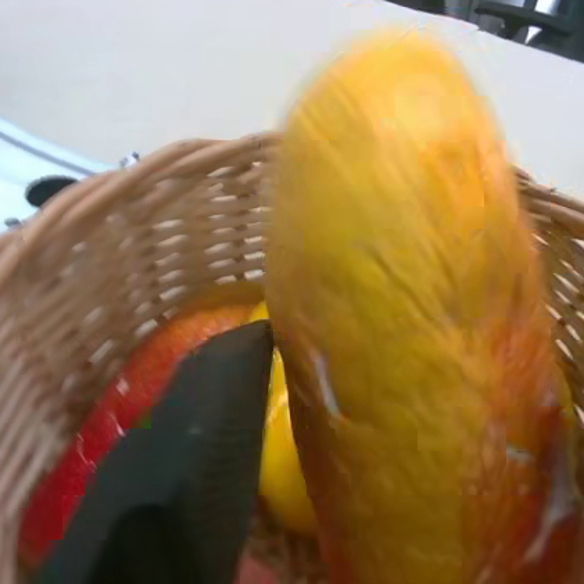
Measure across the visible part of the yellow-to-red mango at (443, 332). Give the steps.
Actual span ≈ 4.4 cm
Endpoints: (285, 359), (549, 315)
Apparent span = sqrt((549 - 285)^2 + (359 - 315)^2) = 268 px
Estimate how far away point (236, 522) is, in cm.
7.0
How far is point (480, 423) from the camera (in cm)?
8.0
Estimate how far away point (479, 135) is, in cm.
8.5
